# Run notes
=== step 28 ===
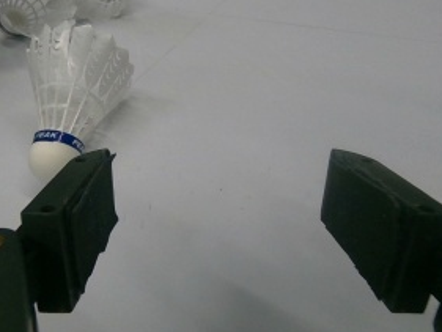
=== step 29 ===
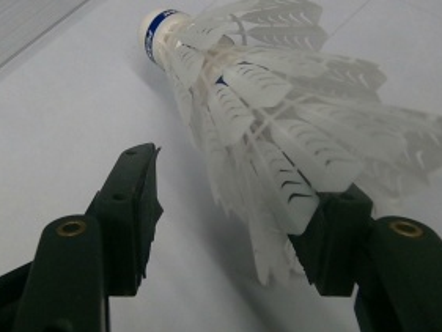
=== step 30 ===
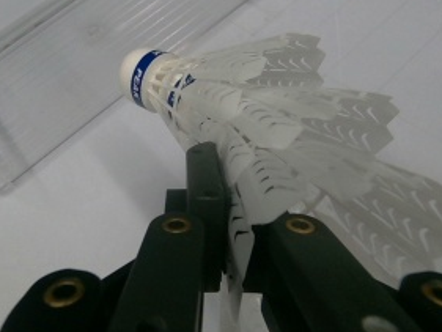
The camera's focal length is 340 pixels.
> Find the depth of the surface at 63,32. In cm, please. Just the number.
27.0
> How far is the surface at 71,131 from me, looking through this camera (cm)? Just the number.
21.9
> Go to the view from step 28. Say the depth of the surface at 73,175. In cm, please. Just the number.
8.3
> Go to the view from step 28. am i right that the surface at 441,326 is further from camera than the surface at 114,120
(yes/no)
No
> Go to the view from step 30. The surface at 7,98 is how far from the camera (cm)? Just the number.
24.2
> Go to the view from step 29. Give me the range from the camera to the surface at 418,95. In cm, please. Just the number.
14.6
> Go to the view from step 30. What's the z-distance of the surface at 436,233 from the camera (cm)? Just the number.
15.7
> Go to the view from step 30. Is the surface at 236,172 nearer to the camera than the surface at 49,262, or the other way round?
surface at 236,172
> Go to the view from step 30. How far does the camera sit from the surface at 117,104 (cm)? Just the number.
22.6
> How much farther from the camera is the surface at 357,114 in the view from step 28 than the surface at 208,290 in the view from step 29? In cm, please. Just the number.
7.9
